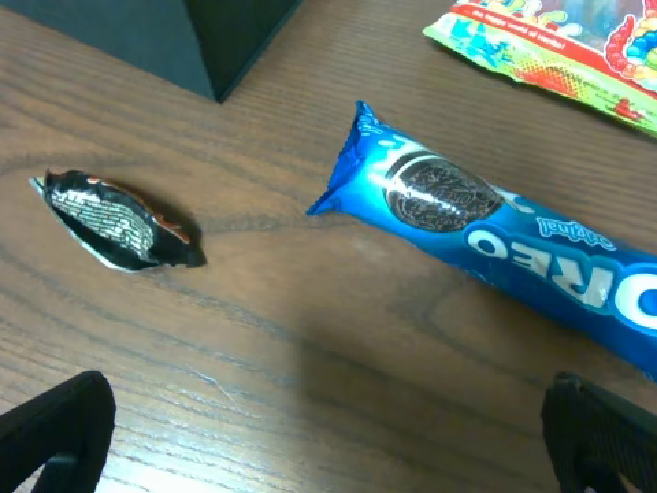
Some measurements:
The surface at <341, 197> has a depth from the camera of 7.6 inches.
The range from the camera to the surface at <11, 145> is 9.3 inches.
Of the surface at <52, 306> and the surface at <34, 421>, the one with the larger depth is the surface at <52, 306>.
The surface at <163, 177> appears at a camera distance of 9.0 inches.
The straight-line distance between the surface at <21, 155> and the surface at <11, 145> is 0.4 inches.
The photo places the surface at <21, 155> at a depth of 9.2 inches.
The photo places the surface at <591, 433> at a depth of 3.1 inches.
A string stretched from the surface at <341, 197> to the surface at <163, 177> would measure 3.9 inches.
